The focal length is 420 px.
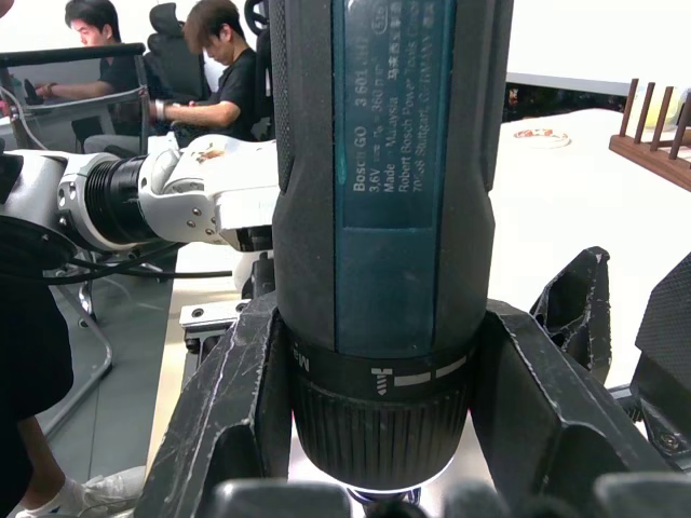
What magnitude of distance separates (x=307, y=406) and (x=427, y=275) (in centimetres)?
3.5

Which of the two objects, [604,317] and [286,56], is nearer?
[286,56]

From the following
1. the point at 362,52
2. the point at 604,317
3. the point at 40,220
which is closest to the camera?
the point at 362,52

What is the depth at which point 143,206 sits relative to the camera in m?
0.252

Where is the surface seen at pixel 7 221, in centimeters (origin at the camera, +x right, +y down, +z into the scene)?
(-20.6, -2.1, 25.3)

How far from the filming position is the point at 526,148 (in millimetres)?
674

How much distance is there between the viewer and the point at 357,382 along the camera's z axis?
6.9 centimetres

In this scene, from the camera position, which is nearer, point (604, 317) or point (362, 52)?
point (362, 52)

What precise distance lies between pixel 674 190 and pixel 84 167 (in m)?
0.584

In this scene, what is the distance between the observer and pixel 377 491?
0.082 metres

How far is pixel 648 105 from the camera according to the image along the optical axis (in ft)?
1.933

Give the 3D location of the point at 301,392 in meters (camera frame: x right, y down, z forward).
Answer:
(-0.008, 0.025, 0.078)

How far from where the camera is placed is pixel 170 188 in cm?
24.5

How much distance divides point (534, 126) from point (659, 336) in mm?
730

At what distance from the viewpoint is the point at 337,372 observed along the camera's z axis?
0.069 meters

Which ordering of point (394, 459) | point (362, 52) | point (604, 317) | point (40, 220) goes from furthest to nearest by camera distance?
point (40, 220)
point (604, 317)
point (394, 459)
point (362, 52)

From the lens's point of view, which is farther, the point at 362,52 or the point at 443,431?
the point at 443,431

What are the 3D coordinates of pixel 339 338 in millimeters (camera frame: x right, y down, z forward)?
(-1, 13, 67)

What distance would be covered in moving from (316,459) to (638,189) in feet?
1.796

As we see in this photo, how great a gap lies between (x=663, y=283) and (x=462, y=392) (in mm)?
104

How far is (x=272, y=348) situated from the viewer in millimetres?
68

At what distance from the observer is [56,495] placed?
86.7 cm

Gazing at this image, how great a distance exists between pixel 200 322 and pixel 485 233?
0.144 meters
